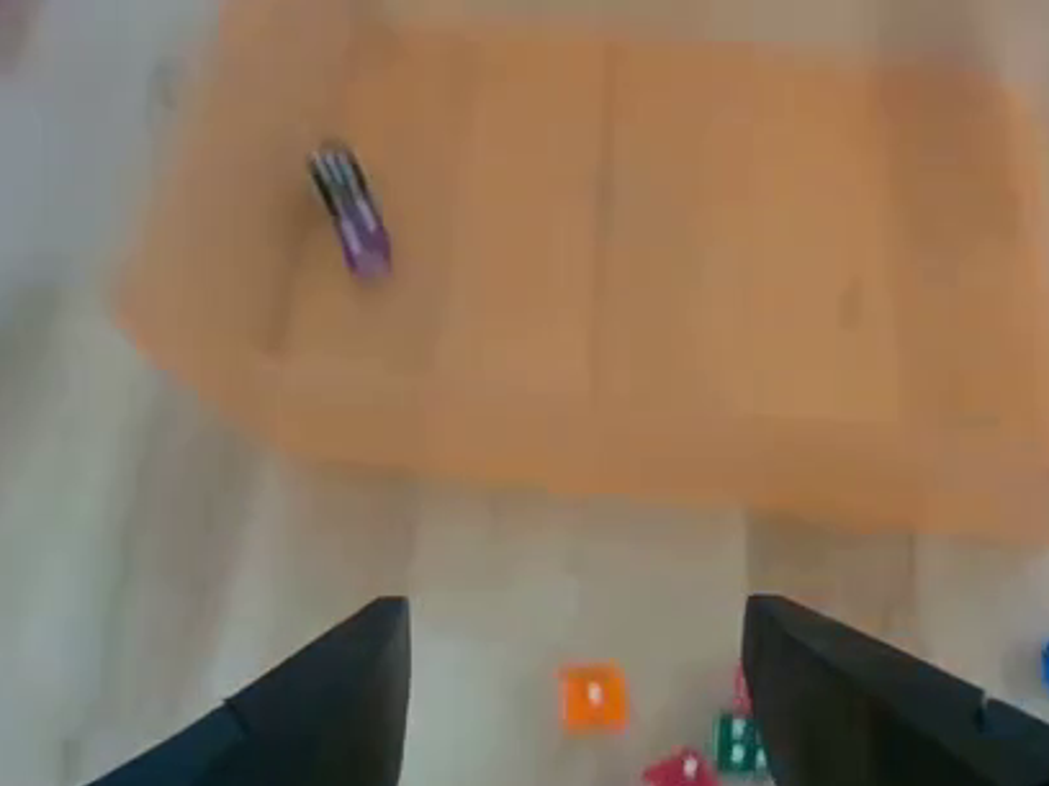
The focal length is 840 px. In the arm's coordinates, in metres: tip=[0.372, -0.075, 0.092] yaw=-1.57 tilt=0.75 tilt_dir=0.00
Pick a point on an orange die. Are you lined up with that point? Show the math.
Orange die: pixel (595, 681)
Going straight down, the gripper lands at: (558, 712)
Error right in the picture ≈ 0.008 m
Error up in the picture ≈ 0.006 m
Picture right, in the arm's axes = (cos(yaw), sin(yaw)) = (cos(-1.57), sin(-1.57)) = (0.001, -1.000)
Picture up, in the arm's axes = (-sin(yaw), cos(yaw)) = (1.000, 0.001)
Move = error right × picture right + error up × picture up = 0.008 × (0.001, -1.000) + 0.006 × (1.000, 0.001) = (0.006, -0.008) m
New position = tip + move = (0.372, -0.075) + (0.006, -0.008) = (0.378, -0.083) m
Distance to move = √(0.006² + (-0.008)²) = 0.010 m
Lined up (within 0.02 m)? 0.010 < 0.02, so yes
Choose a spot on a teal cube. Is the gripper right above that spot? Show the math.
Teal cube: pixel (739, 766)
Going straight down, the gripper lands at: (558, 712)
Error right in the picture ≈ 0.043 m
Error up in the picture ≈ -0.013 m
Picture right, in the arm's axes = (cos(yaw), sin(yaw)) = (cos(-1.57), sin(-1.57)) = (0.001, -1.000)
Picture up, in the arm's axes = (-sin(yaw), cos(yaw)) = (1.000, 0.001)
Move = error right × picture right + error up × picture up = 0.043 × (0.001, -1.000) + (-0.013) × (1.000, 0.001) = (-0.013, -0.043) m
New position = tip + move = (0.372, -0.075) + (-0.013, -0.043) = (0.359, -0.118) m
Distance to move = √((-0.013)² + (-0.043)²) = 0.045 m
Lined up (within 0.02 m)? 0.045 ≥ 0.02, so no
